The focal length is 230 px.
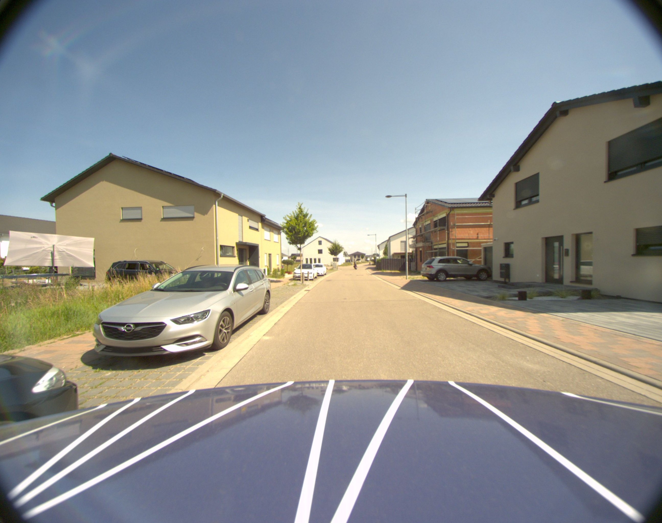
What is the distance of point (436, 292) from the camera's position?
11.1 meters

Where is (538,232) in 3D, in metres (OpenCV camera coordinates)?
(9.73, -1.51, 10.97)

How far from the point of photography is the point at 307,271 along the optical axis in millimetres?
20072

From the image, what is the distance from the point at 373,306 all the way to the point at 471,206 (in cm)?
1618

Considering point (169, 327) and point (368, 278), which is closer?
point (169, 327)

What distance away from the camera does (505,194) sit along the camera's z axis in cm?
1316

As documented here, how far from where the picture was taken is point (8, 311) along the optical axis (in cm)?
867

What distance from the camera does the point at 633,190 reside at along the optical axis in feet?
24.0

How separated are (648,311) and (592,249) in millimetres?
2878

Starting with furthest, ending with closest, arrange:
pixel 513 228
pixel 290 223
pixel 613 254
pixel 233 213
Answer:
pixel 233 213 → pixel 290 223 → pixel 513 228 → pixel 613 254

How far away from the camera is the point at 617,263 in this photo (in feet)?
25.6

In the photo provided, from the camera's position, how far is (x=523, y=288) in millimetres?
10330

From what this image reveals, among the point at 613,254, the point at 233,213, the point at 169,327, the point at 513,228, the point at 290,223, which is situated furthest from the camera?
the point at 233,213

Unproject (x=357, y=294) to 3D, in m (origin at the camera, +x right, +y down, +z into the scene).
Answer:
(1.27, 1.52, 11.47)

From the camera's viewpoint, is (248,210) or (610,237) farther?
(248,210)

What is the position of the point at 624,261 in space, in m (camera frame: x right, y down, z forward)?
(9.53, -0.07, 7.57)

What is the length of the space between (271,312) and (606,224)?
12.0m

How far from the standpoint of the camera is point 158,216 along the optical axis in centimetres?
1577

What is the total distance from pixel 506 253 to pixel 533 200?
369 centimetres

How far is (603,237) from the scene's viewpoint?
8209 mm

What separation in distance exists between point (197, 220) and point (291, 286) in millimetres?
7689

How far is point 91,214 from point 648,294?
28128 mm
